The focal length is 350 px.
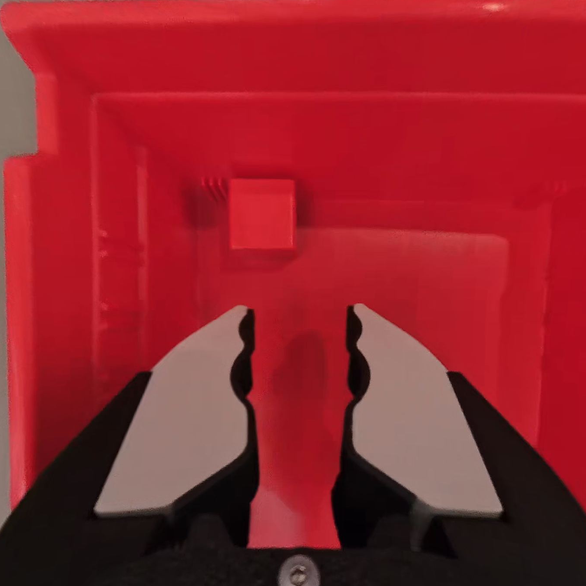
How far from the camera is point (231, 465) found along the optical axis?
0.065 metres

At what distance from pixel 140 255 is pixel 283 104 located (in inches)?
2.95

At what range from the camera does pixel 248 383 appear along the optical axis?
0.105m

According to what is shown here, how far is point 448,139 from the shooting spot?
0.135m

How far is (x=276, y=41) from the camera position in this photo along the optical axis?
9.9 centimetres

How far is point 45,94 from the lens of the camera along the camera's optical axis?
10.3 centimetres

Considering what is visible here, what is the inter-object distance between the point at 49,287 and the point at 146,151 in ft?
0.229

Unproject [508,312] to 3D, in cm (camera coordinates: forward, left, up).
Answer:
(18.1, -11.4, -1.3)

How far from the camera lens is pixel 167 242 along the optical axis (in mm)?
160

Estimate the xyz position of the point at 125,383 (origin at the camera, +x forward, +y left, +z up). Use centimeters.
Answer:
(12.6, 6.1, -3.4)

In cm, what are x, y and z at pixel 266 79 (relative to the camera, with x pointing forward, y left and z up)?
(11.2, 0.7, 6.1)

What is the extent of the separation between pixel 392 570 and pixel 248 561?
0.021m

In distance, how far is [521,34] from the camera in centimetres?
9.3

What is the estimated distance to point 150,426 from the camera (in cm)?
7.5

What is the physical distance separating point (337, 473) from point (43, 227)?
0.170 meters

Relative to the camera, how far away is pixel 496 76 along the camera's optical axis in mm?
107

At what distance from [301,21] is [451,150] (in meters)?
0.078
